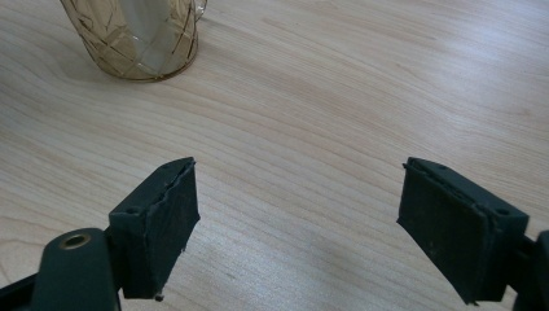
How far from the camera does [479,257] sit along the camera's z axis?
65mm

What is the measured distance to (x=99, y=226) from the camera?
0.420ft

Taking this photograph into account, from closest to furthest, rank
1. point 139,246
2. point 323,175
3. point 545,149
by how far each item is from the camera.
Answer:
point 139,246
point 323,175
point 545,149

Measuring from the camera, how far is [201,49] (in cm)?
20.8

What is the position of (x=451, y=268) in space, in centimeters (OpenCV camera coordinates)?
(4.7, 3.0, 7.4)

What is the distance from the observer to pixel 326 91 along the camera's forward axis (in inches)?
7.63

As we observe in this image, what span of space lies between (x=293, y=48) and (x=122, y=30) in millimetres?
119

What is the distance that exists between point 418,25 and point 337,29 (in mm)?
81

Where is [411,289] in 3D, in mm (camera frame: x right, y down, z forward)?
(61, 60, 124)

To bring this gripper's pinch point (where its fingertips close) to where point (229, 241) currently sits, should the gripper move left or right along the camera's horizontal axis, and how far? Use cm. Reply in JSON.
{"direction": "left", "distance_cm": 2.9}

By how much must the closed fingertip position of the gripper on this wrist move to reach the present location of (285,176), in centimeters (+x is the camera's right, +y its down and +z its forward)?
(-0.3, 0.5, 4.0)

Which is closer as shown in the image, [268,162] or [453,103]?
[268,162]

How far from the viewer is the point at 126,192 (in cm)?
13.9

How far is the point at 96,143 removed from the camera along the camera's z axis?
0.505 ft

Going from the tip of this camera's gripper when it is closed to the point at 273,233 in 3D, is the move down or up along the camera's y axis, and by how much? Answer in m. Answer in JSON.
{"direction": "down", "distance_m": 0.031}

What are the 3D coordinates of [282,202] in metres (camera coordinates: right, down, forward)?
(0.005, 0.024, 0.143)

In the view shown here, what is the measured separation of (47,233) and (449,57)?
0.961ft

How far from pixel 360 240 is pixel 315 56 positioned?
0.466 ft

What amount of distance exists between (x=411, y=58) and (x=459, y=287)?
0.20 m

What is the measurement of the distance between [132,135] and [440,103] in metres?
0.20

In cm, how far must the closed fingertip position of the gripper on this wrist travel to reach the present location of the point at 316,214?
3.9

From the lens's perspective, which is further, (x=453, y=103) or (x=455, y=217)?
(x=453, y=103)

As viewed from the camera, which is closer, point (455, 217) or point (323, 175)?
point (455, 217)

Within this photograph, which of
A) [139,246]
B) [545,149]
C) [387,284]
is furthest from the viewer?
[545,149]

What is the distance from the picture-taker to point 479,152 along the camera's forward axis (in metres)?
0.17

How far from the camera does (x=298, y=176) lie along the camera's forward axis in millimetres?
153

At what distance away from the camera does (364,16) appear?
0.26m
